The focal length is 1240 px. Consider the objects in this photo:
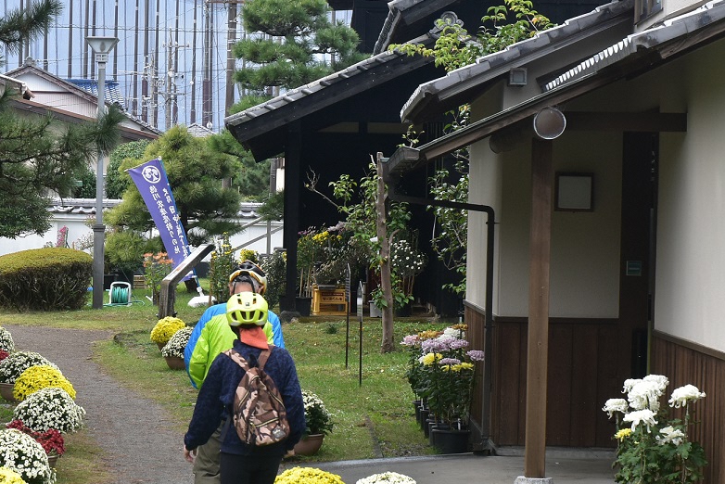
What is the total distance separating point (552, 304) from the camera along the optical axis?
35.9 feet

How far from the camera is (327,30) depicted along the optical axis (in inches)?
1036

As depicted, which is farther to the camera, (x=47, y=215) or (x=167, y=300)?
(x=167, y=300)

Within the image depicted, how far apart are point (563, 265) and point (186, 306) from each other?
18276 mm

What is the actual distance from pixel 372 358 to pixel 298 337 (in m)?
2.27

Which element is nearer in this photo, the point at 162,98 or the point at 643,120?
the point at 643,120

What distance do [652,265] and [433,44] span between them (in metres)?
8.44

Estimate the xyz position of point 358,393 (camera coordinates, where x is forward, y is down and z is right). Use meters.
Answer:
(15.56, 1.91, -0.05)

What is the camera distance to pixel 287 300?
72.4ft

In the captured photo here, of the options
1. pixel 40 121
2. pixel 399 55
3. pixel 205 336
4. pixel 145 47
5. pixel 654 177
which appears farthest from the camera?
pixel 145 47

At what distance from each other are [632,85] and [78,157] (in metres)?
5.59

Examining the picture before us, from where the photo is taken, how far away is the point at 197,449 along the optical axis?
764 cm

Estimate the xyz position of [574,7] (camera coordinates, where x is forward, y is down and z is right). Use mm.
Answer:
(18465, -3424, 3094)

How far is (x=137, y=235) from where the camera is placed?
109ft

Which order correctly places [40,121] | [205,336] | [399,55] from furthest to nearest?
1. [399,55]
2. [40,121]
3. [205,336]

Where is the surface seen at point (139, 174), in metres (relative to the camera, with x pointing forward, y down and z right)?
(22.58, -1.23, -4.08)

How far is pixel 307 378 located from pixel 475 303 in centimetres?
422

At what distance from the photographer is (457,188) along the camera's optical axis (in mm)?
17922

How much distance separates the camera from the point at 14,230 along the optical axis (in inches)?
1437

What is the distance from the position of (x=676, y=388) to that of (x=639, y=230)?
2.40 m

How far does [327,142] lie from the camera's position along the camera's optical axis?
75.7 ft

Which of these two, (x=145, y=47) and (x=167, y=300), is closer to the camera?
(x=167, y=300)

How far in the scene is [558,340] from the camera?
35.8ft
